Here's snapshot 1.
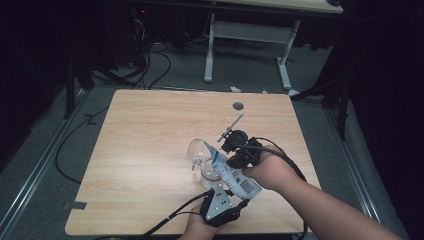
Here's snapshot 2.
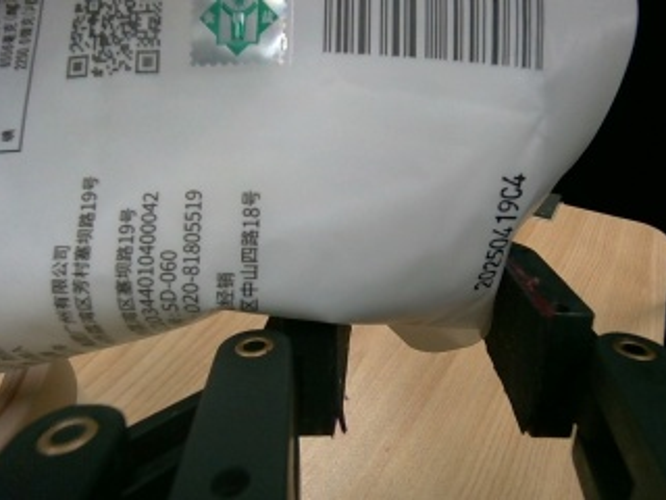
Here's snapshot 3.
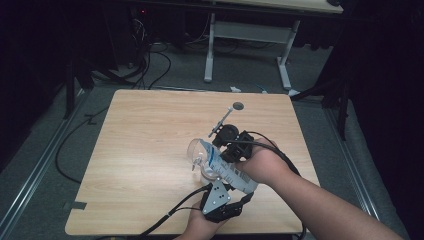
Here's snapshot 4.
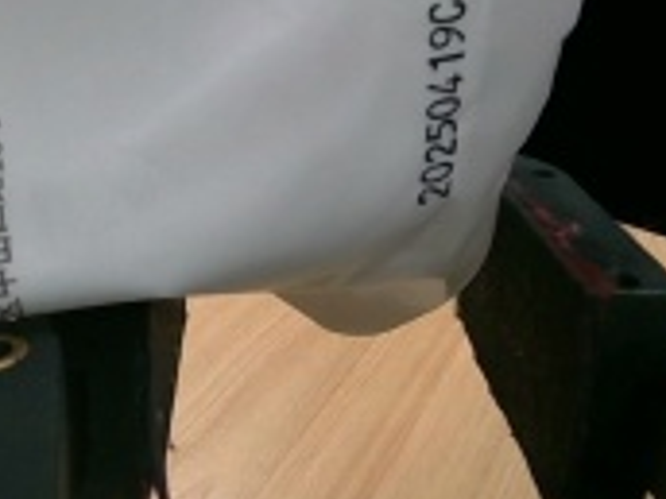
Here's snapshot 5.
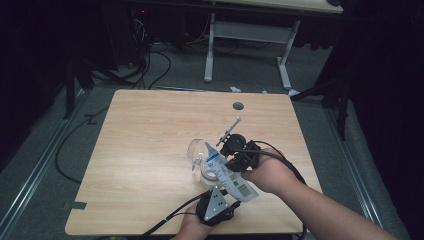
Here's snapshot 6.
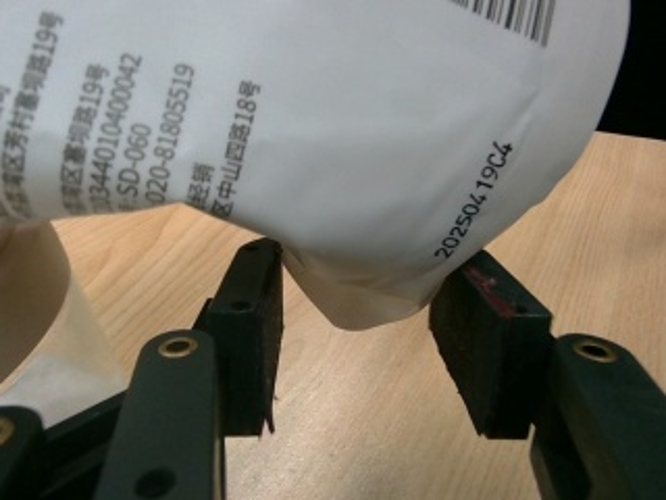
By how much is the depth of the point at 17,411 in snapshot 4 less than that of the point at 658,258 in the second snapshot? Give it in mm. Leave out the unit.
223

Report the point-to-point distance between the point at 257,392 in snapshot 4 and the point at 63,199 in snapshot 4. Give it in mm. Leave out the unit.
212

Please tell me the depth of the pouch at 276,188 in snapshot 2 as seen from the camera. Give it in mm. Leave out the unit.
63

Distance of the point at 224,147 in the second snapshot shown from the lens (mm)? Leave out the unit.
64

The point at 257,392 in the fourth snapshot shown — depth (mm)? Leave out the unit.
276

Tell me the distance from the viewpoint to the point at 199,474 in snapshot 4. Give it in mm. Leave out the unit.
247

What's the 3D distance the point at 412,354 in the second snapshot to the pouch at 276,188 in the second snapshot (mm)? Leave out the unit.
183

